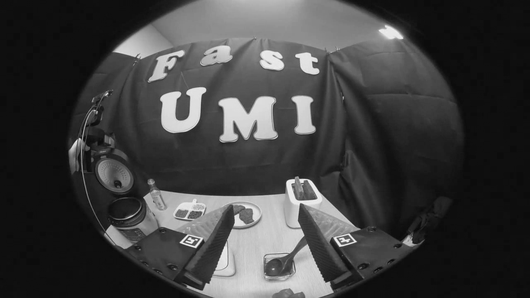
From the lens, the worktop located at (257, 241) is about 371 mm away.
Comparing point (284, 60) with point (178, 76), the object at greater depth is point (284, 60).
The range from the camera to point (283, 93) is 821 mm.
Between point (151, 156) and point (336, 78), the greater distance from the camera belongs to point (336, 78).
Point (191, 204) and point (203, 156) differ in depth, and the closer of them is point (191, 204).
